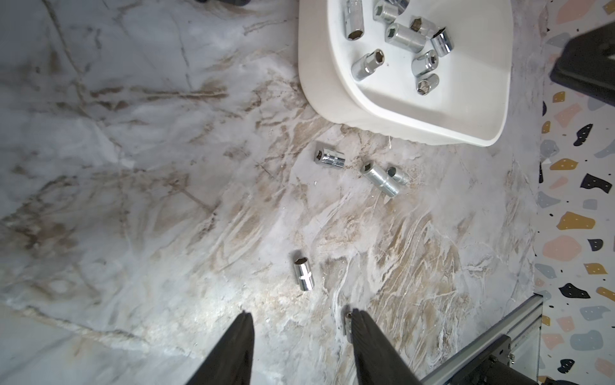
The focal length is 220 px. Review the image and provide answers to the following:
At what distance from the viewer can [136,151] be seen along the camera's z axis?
13.6 cm

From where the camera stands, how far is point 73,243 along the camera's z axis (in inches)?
4.90

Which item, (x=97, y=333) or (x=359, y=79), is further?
(x=359, y=79)

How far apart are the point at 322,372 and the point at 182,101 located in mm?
255

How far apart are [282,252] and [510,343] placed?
534 millimetres

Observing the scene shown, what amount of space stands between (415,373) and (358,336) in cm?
29.7

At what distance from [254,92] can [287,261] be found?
0.438 ft

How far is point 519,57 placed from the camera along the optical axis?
0.392 meters

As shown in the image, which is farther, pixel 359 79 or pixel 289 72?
pixel 359 79

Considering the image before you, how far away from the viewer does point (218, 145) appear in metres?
0.159

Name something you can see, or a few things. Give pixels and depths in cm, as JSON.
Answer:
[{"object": "lone socket", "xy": [305, 275], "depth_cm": 18.7}, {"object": "marble tabletop", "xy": [132, 167], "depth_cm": 13.6}]

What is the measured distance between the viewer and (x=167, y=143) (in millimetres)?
144

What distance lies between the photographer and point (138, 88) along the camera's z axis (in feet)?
0.443

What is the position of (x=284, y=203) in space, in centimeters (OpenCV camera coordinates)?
(-1.7, 0.3, 18.7)

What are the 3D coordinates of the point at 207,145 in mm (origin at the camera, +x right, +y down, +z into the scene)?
(-70, -36, 155)

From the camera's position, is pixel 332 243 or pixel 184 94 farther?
pixel 332 243

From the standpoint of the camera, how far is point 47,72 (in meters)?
0.116

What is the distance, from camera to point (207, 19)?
0.496 ft
